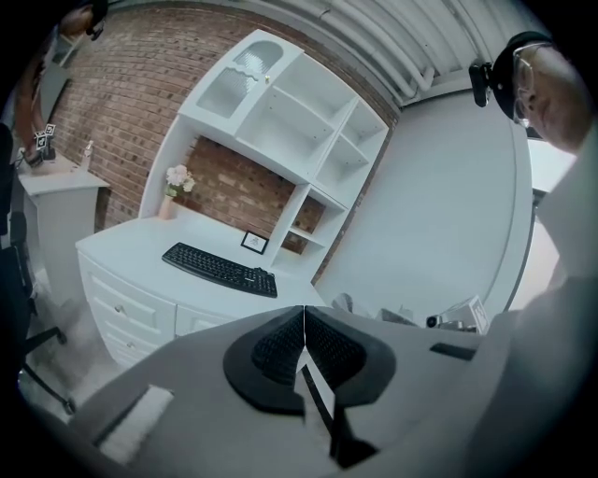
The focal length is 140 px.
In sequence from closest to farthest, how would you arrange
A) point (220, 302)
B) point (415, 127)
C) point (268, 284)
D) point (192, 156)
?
point (220, 302)
point (268, 284)
point (192, 156)
point (415, 127)

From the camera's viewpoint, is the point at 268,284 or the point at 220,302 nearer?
the point at 220,302

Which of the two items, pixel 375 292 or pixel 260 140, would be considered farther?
pixel 375 292

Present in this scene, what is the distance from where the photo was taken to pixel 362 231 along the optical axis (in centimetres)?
111.6

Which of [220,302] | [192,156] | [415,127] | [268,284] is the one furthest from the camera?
[415,127]

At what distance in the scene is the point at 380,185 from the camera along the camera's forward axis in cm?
109.6

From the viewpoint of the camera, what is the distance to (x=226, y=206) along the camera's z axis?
85.1 cm

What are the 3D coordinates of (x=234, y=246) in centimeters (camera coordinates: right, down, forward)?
(-40.3, 5.7, 79.6)

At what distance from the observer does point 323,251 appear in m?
0.840

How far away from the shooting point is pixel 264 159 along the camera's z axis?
630 millimetres

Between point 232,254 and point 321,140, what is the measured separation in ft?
2.707

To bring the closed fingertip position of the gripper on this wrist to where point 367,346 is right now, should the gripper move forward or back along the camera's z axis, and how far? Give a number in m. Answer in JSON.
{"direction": "back", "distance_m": 0.058}

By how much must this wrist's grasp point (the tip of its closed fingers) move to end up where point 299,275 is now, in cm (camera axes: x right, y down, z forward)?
(-2.6, 19.1, 76.6)

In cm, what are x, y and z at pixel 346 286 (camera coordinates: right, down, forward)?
(34.4, 38.4, 105.0)

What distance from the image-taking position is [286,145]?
790 mm

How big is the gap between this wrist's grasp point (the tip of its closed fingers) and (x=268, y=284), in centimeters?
51.2

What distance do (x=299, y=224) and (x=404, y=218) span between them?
746mm

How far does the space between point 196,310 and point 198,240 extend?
430 millimetres

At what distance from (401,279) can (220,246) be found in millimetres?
1062

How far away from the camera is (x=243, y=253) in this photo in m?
0.772

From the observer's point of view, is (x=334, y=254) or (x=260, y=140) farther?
(x=334, y=254)

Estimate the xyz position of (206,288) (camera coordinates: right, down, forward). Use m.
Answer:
(-0.306, 0.163, 0.390)

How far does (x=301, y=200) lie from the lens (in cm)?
69.9

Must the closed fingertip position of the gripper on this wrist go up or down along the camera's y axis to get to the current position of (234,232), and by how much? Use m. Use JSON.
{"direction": "up", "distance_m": 0.081}

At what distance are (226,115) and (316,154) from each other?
0.493m

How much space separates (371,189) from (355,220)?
33.1cm

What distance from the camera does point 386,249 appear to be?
0.888 m
